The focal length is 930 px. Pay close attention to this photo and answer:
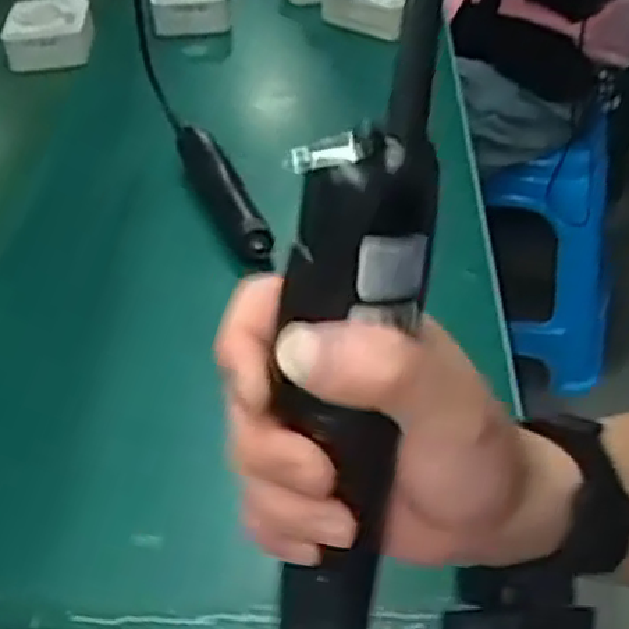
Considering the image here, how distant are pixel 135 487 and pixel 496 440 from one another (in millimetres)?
1040

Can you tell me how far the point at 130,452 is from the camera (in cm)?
123.2

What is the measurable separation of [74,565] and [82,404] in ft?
0.836

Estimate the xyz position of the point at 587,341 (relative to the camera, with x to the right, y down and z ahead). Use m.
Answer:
(0.494, 0.049, 1.664)

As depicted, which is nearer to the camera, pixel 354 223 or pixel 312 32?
pixel 354 223

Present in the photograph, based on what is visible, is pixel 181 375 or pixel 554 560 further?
pixel 181 375

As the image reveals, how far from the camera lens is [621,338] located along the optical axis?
5.594 feet

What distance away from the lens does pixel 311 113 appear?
1.227 metres

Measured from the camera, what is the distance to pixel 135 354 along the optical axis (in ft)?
3.783

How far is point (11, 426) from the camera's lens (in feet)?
3.980

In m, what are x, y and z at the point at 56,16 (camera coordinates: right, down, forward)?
(-0.321, -0.370, 1.212)

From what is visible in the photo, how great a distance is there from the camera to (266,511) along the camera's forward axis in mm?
289

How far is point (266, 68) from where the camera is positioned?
1191 millimetres

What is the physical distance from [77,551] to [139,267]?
0.446 metres

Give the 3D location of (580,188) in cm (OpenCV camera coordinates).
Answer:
(43.0, -20.1, 151.0)

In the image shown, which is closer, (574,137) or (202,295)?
(202,295)

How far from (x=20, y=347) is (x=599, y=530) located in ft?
3.117

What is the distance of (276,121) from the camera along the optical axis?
1.231 metres

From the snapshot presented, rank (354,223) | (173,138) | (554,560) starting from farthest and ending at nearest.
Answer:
1. (173,138)
2. (554,560)
3. (354,223)

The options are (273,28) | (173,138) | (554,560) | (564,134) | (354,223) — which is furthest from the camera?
(564,134)

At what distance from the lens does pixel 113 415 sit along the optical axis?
3.958 ft

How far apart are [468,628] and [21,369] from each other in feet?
3.092

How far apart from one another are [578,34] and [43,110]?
0.758 metres
